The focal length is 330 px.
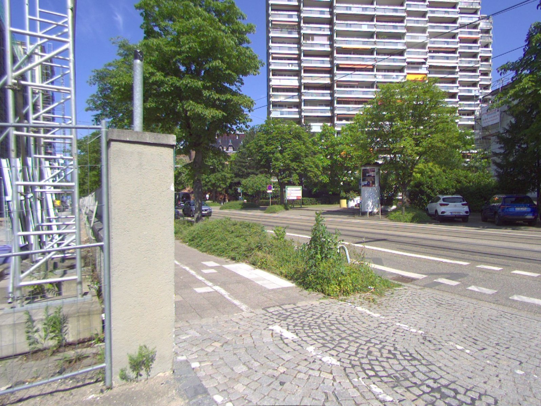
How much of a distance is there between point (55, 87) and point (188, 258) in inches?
209

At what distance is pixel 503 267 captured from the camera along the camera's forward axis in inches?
276

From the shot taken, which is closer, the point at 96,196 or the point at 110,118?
the point at 96,196

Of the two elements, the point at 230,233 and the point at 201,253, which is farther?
the point at 230,233

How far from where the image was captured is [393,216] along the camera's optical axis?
2192 cm

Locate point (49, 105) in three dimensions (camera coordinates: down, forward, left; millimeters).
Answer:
(-1488, 5493, 3490)

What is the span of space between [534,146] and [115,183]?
963 inches

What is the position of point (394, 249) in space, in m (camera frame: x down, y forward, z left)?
(1.31, 9.56, -3.65)

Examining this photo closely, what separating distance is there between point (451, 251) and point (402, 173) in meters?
17.0

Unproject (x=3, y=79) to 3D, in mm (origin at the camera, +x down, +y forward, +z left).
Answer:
(-1181, 3476, 2649)

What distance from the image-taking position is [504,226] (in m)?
15.4

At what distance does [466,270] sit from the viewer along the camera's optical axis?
685 centimetres

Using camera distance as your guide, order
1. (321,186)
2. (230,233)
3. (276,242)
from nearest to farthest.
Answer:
(276,242)
(230,233)
(321,186)

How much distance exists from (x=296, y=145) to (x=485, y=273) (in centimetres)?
3171

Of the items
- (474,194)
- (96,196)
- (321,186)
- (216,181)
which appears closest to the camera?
(96,196)

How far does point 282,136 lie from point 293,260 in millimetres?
33089

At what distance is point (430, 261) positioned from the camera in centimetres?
800

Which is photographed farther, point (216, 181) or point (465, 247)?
point (216, 181)

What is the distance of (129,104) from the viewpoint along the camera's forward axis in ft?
9.54

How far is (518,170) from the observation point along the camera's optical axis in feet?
68.4

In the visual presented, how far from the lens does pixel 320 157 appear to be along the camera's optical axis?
48825 mm

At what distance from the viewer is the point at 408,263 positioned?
25.9ft

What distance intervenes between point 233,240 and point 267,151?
29610 millimetres
